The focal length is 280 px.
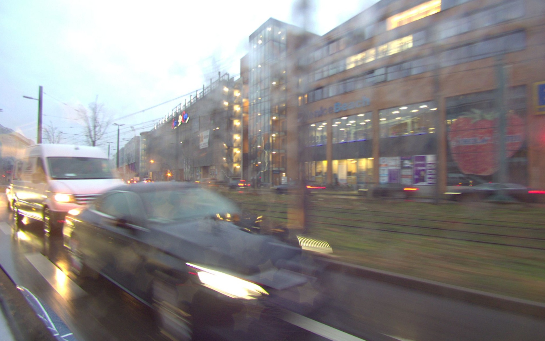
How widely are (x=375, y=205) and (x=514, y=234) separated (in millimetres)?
8470

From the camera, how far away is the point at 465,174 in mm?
30287

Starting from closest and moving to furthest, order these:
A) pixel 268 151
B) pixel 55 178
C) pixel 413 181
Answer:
1. pixel 55 178
2. pixel 413 181
3. pixel 268 151

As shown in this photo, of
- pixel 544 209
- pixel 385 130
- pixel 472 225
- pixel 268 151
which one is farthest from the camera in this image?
pixel 268 151

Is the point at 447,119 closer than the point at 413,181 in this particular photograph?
Yes

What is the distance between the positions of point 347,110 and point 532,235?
3398 cm

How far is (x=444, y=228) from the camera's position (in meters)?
9.07

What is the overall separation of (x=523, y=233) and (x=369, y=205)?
8.33 metres

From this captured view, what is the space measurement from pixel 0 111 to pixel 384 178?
194 feet

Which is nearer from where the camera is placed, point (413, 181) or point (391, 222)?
point (391, 222)

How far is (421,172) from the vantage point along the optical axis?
33127 millimetres

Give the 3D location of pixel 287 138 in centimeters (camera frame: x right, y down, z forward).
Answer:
(344, -540, 5108)

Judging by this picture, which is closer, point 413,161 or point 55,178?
point 55,178

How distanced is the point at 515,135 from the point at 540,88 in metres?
4.43

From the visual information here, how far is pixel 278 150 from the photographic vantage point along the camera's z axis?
165 ft

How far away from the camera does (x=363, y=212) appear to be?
44.6 feet

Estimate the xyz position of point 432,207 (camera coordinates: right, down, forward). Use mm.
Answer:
(8643, 1931, 14907)

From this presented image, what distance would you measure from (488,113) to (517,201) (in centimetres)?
1990

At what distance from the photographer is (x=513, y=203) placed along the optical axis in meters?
13.4

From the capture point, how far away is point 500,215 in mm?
12276

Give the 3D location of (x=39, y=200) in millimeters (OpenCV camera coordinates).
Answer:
(-6470, 852, 7996)

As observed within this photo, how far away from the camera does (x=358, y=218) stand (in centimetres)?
1133

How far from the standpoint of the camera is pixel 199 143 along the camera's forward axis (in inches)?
2871
